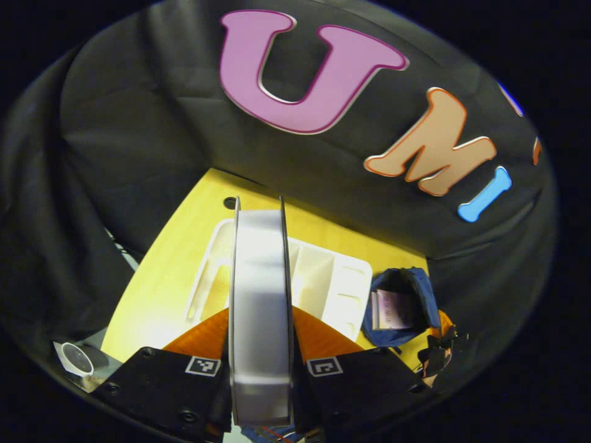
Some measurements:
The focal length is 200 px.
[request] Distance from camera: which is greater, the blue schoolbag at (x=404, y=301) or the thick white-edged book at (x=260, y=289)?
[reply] the blue schoolbag
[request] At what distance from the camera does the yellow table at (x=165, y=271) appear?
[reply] 409 millimetres
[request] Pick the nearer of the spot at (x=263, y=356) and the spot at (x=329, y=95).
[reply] the spot at (x=263, y=356)
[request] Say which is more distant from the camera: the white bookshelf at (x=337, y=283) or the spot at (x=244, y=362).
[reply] the white bookshelf at (x=337, y=283)
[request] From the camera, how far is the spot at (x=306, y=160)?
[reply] 486 millimetres
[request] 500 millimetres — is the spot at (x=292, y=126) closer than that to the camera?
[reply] yes
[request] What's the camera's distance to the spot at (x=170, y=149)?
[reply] 476 millimetres
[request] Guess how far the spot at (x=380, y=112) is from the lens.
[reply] 311 millimetres
